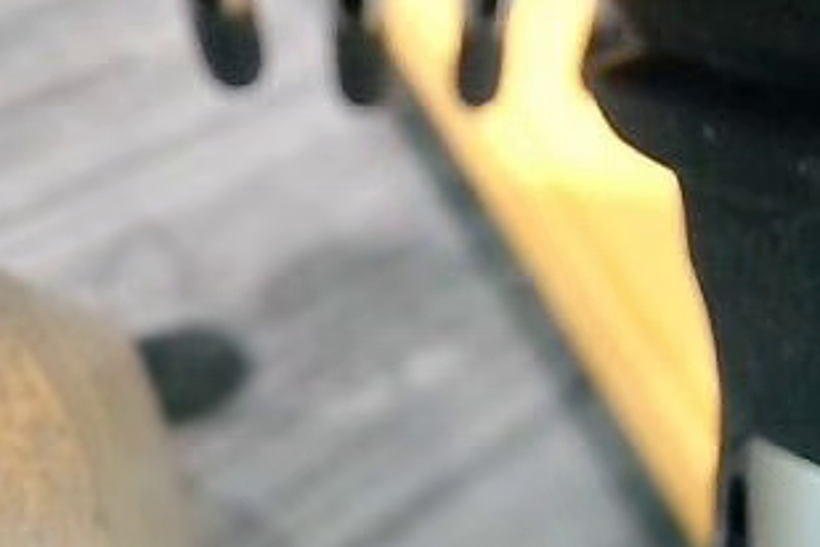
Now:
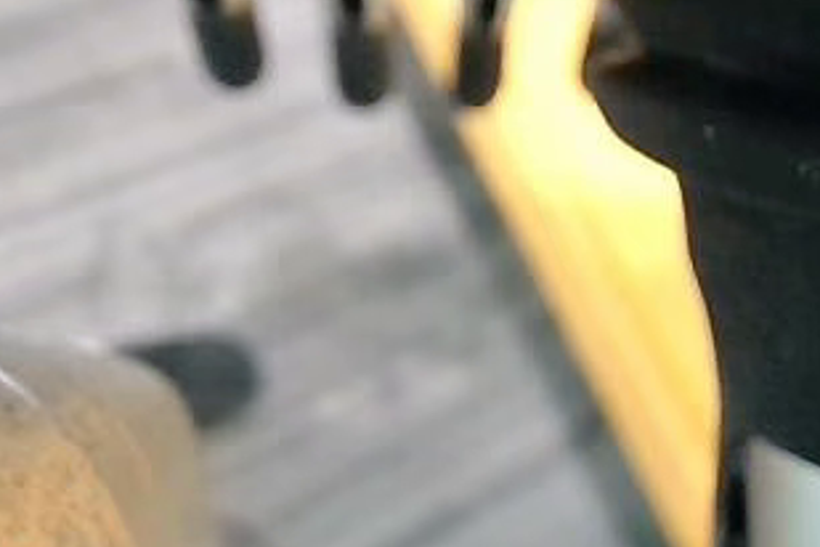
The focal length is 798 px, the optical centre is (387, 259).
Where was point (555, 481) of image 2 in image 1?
[550, 447]
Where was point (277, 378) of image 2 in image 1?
[268, 364]
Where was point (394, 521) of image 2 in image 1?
[392, 493]
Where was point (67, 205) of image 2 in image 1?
[43, 208]
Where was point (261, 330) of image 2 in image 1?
[251, 321]
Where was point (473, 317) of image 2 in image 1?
[455, 288]
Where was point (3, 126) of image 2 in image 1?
out of view
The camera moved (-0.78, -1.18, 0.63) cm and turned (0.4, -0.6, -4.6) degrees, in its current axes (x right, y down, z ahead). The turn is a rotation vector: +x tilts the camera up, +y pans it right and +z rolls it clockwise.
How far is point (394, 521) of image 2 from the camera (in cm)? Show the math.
In image 1: (392, 493)
Lens distortion: small
Corrected for the turn = (392, 493) rotated by (-0.4, 0.6, 4.6) degrees = (381, 499)
Disparity in y = 499 - 521 = -22 px
Pixels from centre = 499 - 259 = 240 px
Depth = (focal length * move down - pixels from centre * move ahead) / disparity = (798 * (-1.18) - 240 * 0.63) / (-22) = (-941.64 - 151.2) / (-22) = -1092.84 / (-22) = 49.7 cm
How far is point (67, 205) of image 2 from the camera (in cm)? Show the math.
In image 1: (43, 208)
Lens distortion: small
Corrected for the turn = (43, 208) rotated by (-0.4, 0.6, 4.6) degrees = (58, 187)
Disparity in y = 187 - 205 = -18 px
Pixels from centre = 187 - 259 = -72 px
Depth = (focal length * move down - pixels from centre * move ahead) / disparity = (798 * (-1.18) - (-72) * 0.63) / (-18) = (-941.64 - (-45.36)) / (-18) = -896.28 / (-18) = 49.8 cm
